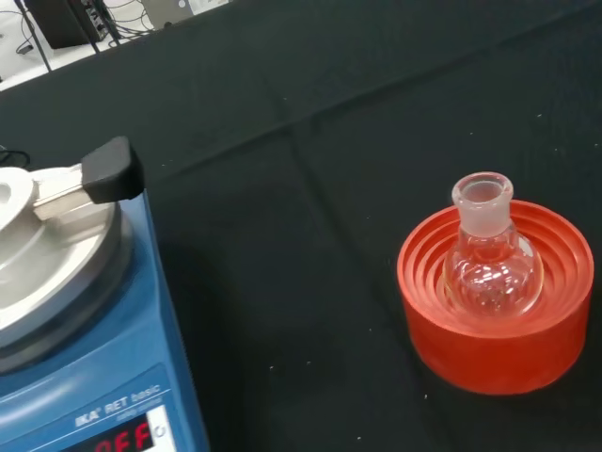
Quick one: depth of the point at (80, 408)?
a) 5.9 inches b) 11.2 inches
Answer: b
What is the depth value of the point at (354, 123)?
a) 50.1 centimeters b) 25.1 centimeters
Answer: a
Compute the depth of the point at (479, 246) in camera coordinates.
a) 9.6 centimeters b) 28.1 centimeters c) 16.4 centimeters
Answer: b
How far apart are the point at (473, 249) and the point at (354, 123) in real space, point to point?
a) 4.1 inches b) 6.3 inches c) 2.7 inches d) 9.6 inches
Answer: d
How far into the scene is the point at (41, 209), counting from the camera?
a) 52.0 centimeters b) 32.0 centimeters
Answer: b
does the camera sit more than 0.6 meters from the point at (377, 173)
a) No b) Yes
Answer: a
